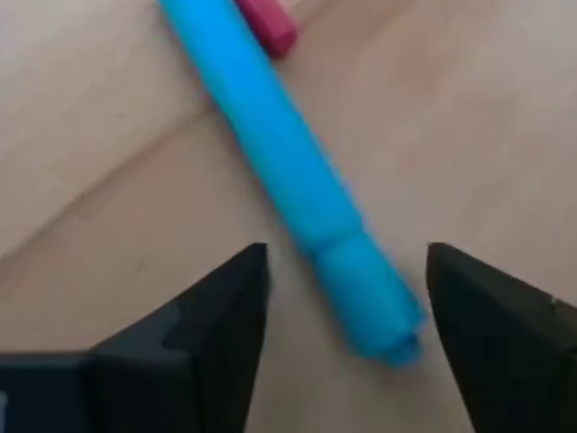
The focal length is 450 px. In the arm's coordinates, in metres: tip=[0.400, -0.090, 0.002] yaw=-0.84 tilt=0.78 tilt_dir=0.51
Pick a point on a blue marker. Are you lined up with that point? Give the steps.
Blue marker: pixel (379, 311)
Spot straight below the gripper: (351, 267)
Error right in the image ≈ 0.003 m
Error up in the image ≈ -0.011 m
Image right, in the arm's axes = (cos(yaw), sin(yaw)) = (cos(-0.84), sin(-0.84)) = (0.667, -0.745)
Image up, in the arm's axes = (-sin(yaw), cos(yaw)) = (0.745, 0.667)
Move = error right × image right + error up × image up = 0.003 × (0.667, -0.745) + (-0.011) × (0.745, 0.667) = (-0.006, -0.010) m
Target = tip + move = (0.400, -0.090) + (-0.006, -0.010) = (0.394, -0.100) m
Distance to move = √((-0.006)² + (-0.010)²) = 0.012 m
Lined up (within 0.02 m)? 0.012 < 0.02, so yes
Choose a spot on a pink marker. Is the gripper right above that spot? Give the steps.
Pink marker: pixel (271, 24)
Spot straight below the gripper: (351, 267)
Error right in the image ≈ -0.023 m
Error up in the image ≈ 0.066 m
Image right, in the arm's axes = (cos(yaw), sin(yaw)) = (cos(-0.84), sin(-0.84)) = (0.667, -0.745)
Image up, in the arm's axes = (-sin(yaw), cos(yaw)) = (0.745, 0.667)
Move = error right × image right + error up × image up = -0.023 × (0.667, -0.745) + 0.066 × (0.745, 0.667) = (0.034, 0.061) m
Target = tip + move = (0.400, -0.090) + (0.034, 0.061) = (0.434, -0.029) m
Distance to move = √(0.034² + 0.061²) = 0.070 m
Lined up (within 0.02 m)? 0.070 ≥ 0.02, so no
